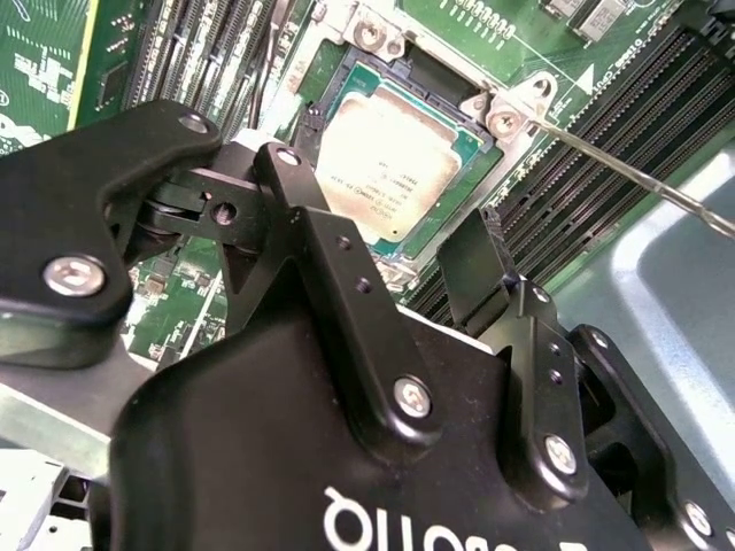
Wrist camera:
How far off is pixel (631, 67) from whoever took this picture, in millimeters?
128 millimeters
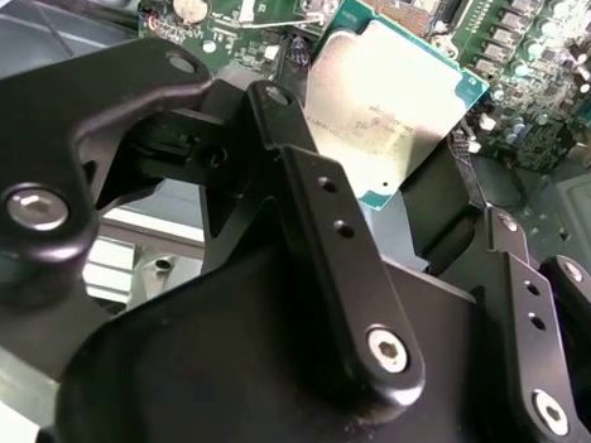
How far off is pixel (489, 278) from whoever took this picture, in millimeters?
104 millimeters
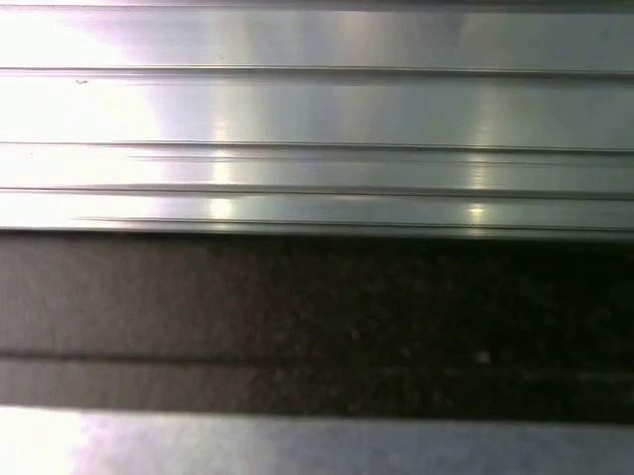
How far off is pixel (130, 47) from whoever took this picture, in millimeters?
201 millimeters
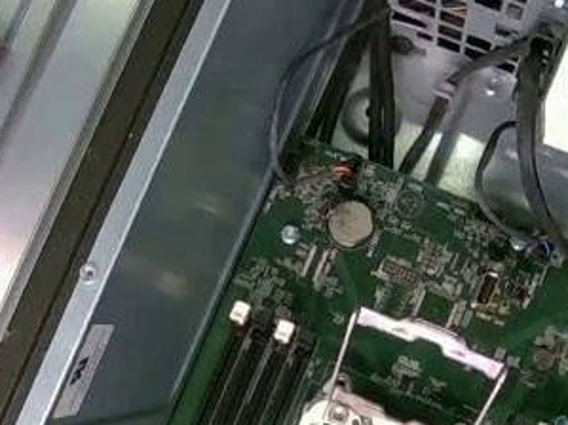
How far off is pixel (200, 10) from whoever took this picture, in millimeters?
200 millimeters
